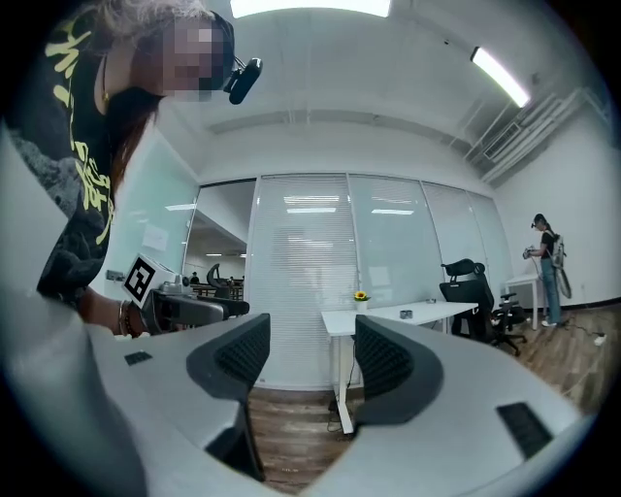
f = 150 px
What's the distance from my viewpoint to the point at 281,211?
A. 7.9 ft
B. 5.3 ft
B.
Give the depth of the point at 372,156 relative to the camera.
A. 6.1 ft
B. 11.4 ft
A.
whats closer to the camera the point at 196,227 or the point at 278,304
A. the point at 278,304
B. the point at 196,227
A.
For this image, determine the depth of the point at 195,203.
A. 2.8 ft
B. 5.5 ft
B.
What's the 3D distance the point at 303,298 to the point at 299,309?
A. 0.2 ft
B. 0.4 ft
B.
